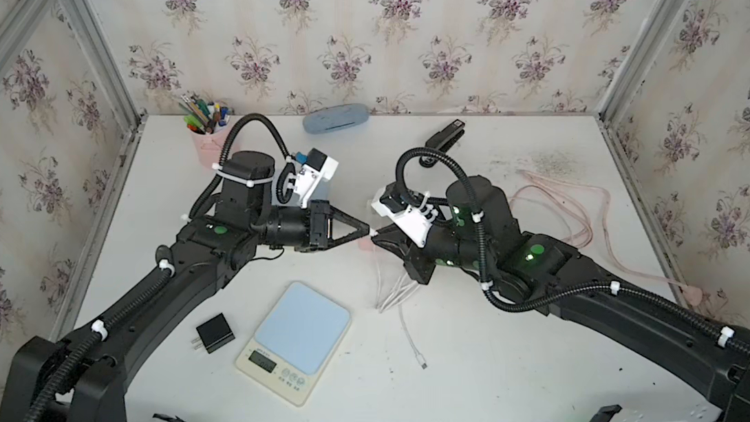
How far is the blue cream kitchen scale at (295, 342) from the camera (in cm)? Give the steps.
Edge pixels: (261, 322), (329, 361)
True size: about 13.6 cm
Size in pixels = sqrt((329 - 261)^2 + (361 - 322)^2) = 78 px
Focal length: about 500 px
Depth = focal length * true size / size in pixels = 500 * 13.6 / 78 = 87.2 cm
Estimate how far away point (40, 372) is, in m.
0.41
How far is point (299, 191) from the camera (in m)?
0.72
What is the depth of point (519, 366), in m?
0.85
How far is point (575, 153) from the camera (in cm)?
116.5
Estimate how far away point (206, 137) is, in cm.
103.5
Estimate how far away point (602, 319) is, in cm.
51.8
